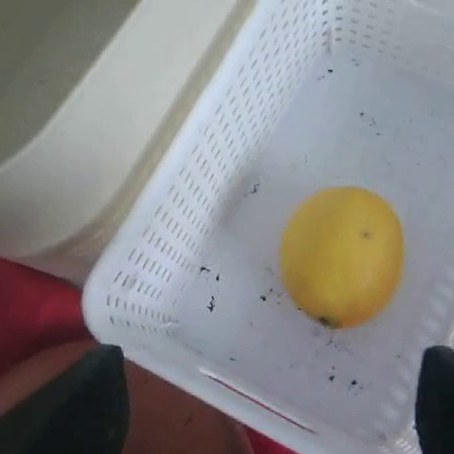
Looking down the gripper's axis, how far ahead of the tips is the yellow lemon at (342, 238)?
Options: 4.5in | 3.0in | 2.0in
4.5in
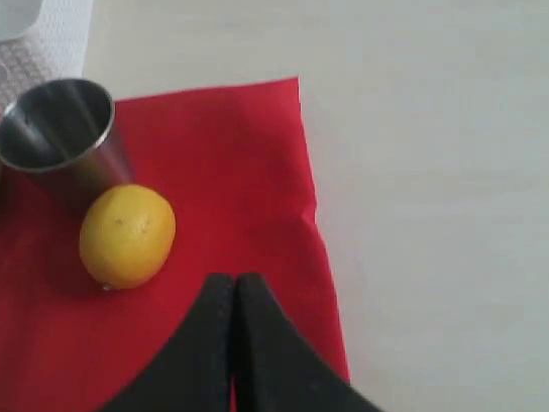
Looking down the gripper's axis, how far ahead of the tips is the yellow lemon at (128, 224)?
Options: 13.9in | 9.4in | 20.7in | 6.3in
6.3in
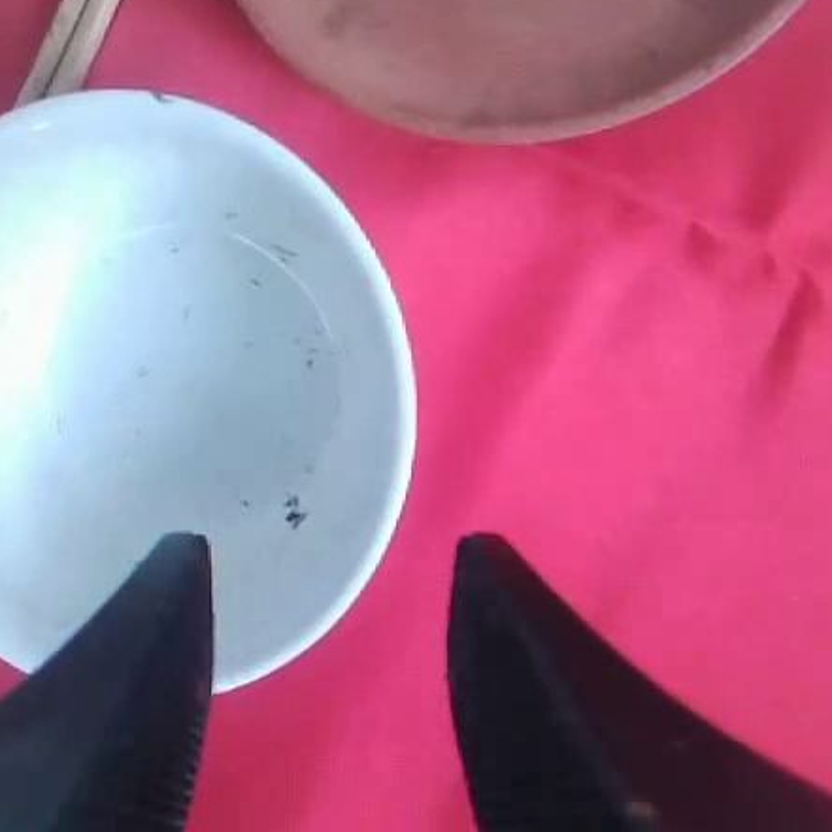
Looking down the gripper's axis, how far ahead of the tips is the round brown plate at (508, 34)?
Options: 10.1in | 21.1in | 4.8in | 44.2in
4.8in
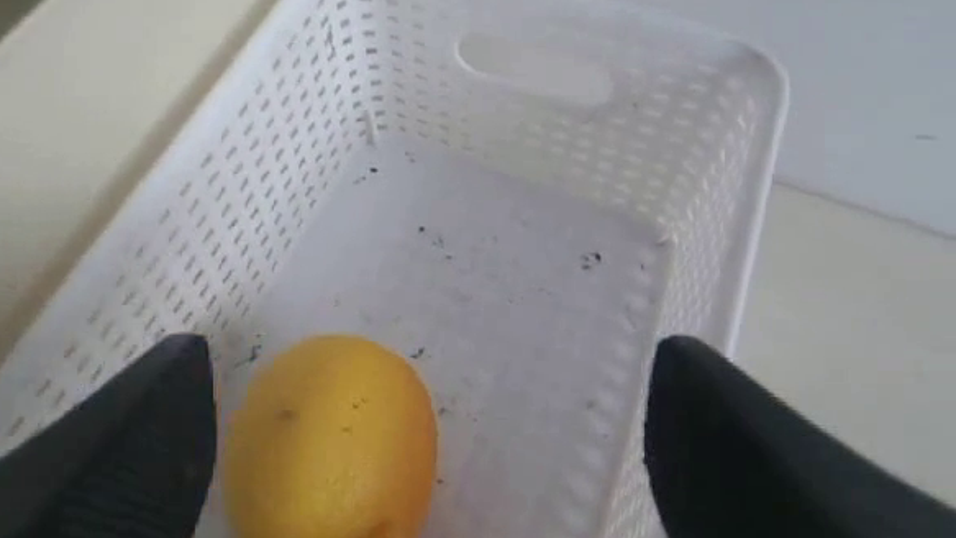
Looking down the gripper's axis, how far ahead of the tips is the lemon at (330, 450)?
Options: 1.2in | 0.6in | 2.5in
2.5in
